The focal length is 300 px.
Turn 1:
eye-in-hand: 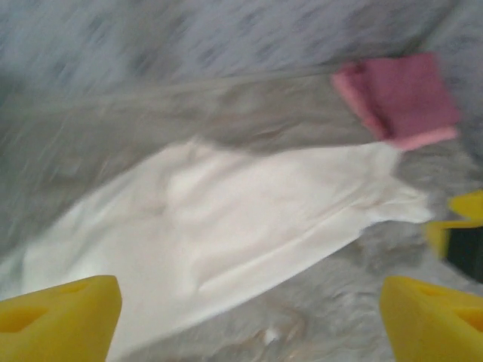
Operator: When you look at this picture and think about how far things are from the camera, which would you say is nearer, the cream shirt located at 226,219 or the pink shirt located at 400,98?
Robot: cream shirt
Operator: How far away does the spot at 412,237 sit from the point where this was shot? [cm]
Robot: 51.4
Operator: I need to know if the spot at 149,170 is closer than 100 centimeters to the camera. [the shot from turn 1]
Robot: yes
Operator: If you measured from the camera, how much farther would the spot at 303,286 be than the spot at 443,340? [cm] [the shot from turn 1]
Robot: 36.2
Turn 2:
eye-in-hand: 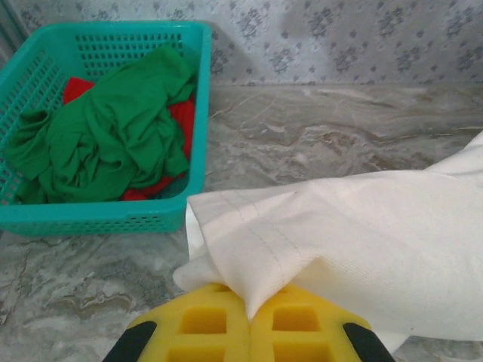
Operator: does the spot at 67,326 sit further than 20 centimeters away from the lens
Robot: yes
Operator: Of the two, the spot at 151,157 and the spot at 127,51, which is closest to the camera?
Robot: spot at 151,157
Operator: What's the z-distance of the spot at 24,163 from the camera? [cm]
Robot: 34.9
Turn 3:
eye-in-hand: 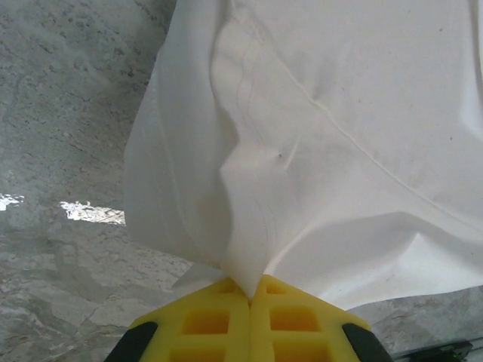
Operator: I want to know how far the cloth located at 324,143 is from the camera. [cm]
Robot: 20.7
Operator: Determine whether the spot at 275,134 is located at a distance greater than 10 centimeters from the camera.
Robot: yes
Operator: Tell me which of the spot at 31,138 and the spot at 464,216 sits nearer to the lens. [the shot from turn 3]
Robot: spot at 31,138
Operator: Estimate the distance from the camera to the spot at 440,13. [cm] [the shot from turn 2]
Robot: 47.4
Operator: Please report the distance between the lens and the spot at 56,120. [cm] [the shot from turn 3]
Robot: 12.9
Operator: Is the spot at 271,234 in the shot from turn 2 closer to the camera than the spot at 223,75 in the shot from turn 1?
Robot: yes
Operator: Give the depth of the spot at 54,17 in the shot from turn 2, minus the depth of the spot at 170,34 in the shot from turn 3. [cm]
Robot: 31.6
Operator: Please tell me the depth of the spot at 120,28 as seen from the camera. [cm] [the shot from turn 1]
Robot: 40.8
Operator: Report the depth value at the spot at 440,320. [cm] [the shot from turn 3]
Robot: 44.0
